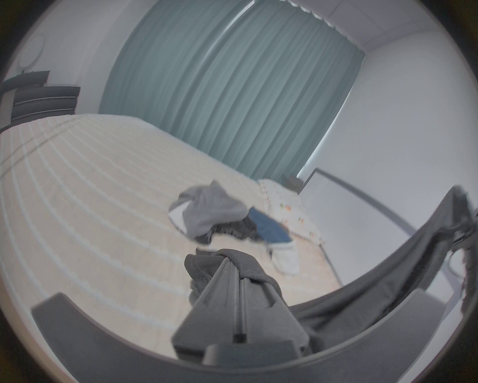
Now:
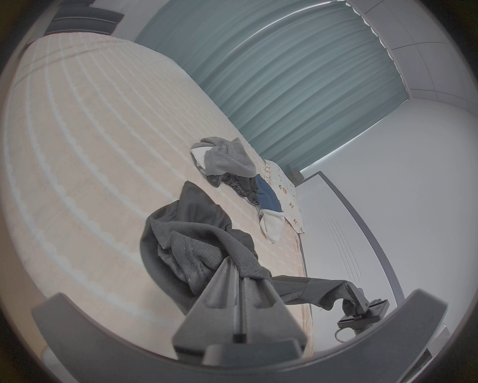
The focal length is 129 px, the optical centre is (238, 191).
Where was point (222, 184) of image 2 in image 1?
[214, 236]
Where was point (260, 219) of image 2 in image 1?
[270, 256]
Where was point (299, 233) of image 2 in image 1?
[320, 244]
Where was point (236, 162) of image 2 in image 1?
[219, 210]
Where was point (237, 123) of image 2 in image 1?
[219, 154]
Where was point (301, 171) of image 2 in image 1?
[298, 176]
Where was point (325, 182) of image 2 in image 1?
[326, 177]
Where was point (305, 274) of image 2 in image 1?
[340, 285]
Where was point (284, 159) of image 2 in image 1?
[277, 170]
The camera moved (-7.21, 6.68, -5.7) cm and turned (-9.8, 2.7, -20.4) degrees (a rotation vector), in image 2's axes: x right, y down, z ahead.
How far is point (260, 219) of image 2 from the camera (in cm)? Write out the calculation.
Match in image 1: (270, 256)
Lens distortion: too large to triangulate
Depth by eye ≈ 55.7 cm
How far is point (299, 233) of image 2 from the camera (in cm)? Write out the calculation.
Match in image 1: (320, 244)
Lens distortion: too large to triangulate
Depth by eye ≈ 85.3 cm
